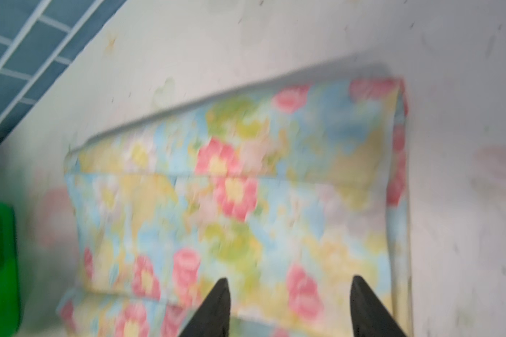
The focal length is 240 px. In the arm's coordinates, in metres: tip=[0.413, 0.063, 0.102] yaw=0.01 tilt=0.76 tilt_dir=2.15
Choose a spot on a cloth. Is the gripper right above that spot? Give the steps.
Cloth: at (255, 188)
Going straight down, the gripper lands at: (335, 247)
Gap right in the picture ≈ -0.062 m
Gap up in the picture ≈ 0.036 m
Picture right, in the arm's axes = (cos(yaw), sin(yaw)) = (cos(0.01), sin(0.01)) = (1.000, 0.010)
Picture up, in the arm's axes = (-sin(yaw), cos(yaw)) = (-0.010, 1.000)
Move = gap right × picture right + gap up × picture up = -0.062 × (1.000, 0.010) + 0.036 × (-0.010, 1.000) = (-0.062, 0.035) m
Goal = tip + move = (0.413, 0.063) + (-0.062, 0.035) = (0.351, 0.098) m
Distance to move = √((-0.062)² + 0.035²) = 0.071 m
Lined up (within 0.02 m)? 0.071 ≥ 0.02, so no
